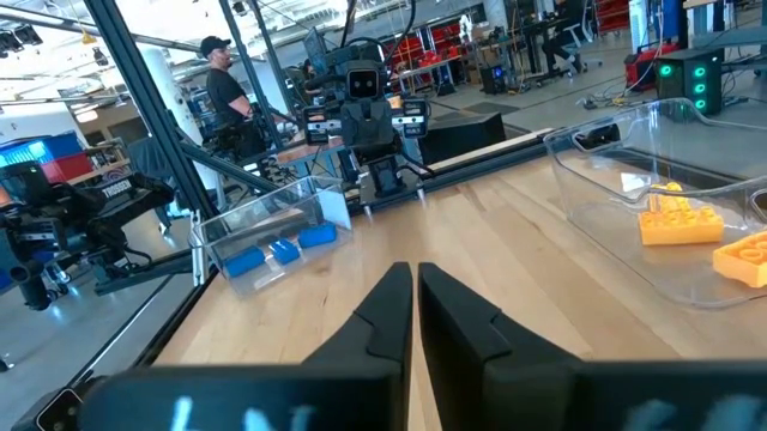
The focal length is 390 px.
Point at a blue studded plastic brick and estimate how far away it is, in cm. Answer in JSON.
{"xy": [318, 235], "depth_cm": 67.7}
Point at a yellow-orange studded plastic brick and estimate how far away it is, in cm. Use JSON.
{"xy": [675, 225], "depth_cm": 38.1}
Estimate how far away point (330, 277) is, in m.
0.554
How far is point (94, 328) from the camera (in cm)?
279.5
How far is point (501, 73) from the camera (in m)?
5.343
